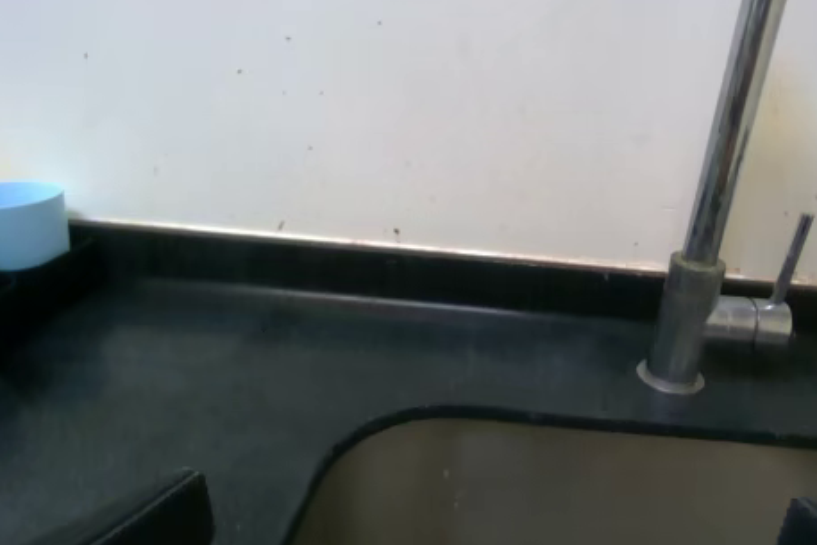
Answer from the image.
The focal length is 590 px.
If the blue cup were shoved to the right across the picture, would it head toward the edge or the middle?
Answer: The middle
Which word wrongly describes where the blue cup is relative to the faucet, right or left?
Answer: Right
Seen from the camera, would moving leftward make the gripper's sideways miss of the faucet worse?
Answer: Yes
